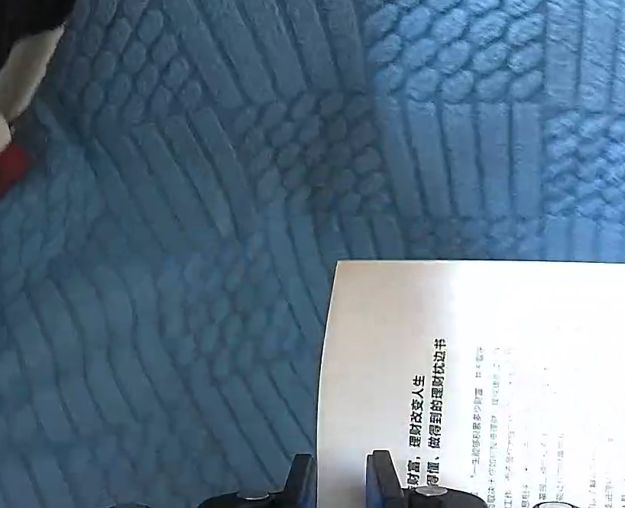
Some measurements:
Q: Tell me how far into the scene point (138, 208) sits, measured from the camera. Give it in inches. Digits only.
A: 7.5
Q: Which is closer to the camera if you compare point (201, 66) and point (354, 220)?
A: point (201, 66)
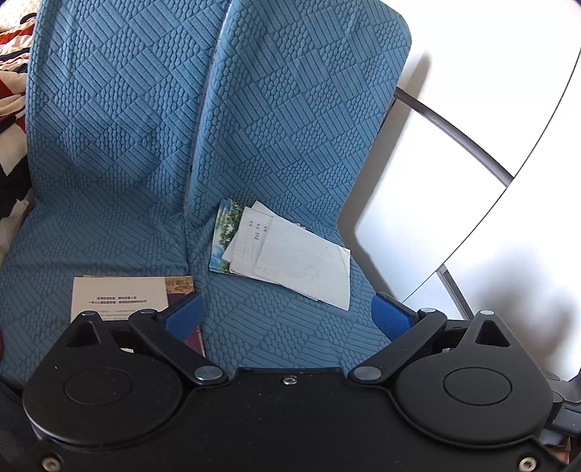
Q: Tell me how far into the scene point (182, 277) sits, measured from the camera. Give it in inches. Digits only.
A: 15.9
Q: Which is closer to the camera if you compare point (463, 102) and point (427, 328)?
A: point (427, 328)
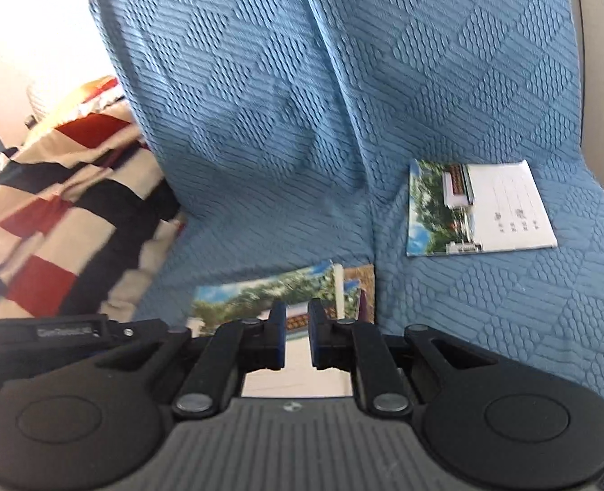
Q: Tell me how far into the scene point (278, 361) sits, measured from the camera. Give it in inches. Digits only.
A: 3.7
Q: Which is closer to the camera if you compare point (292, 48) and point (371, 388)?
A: point (371, 388)
